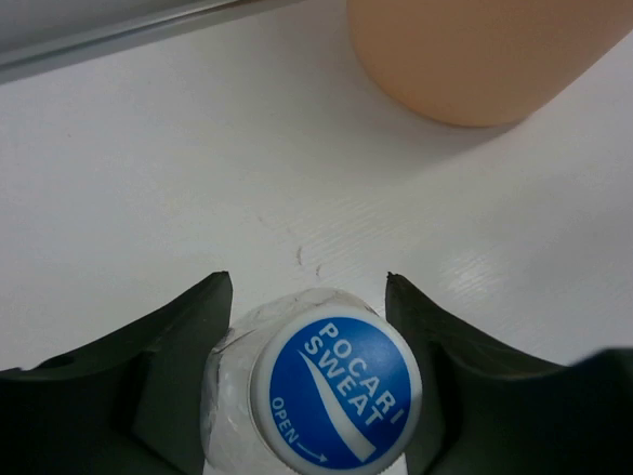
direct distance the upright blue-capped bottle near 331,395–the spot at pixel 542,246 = 313 millimeters
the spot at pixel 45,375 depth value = 61 millimeters
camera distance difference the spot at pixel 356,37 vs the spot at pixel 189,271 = 46 millimeters
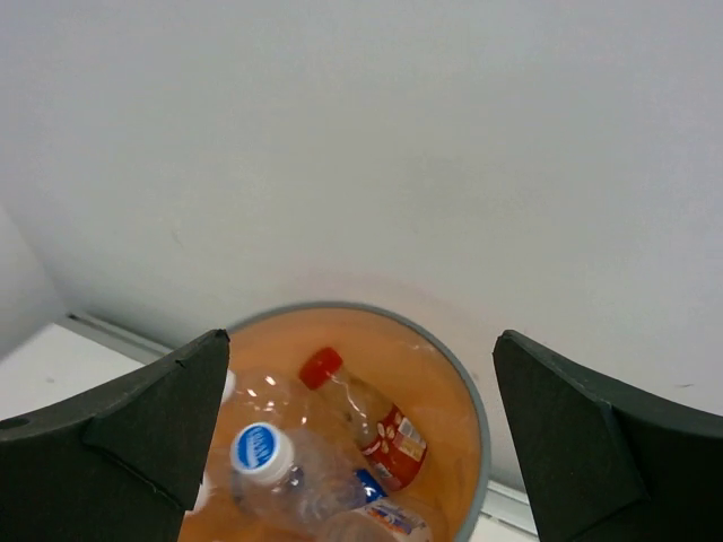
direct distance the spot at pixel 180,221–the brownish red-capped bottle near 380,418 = 329 millimeters
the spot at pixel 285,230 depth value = 459 millimeters
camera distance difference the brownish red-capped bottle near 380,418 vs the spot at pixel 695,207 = 120 millimeters
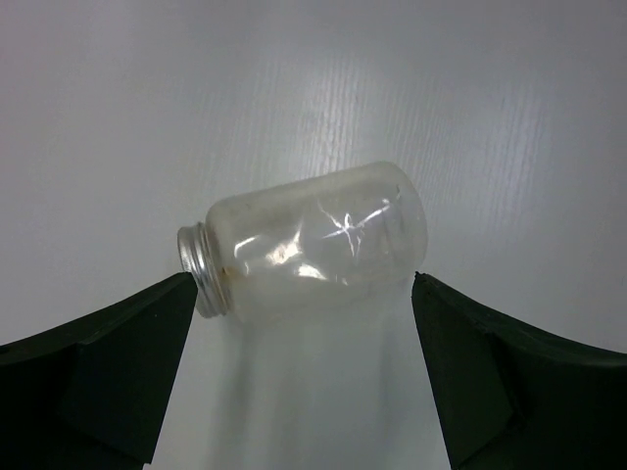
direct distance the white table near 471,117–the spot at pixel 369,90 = 73 millimeters
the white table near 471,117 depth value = 264 millimeters
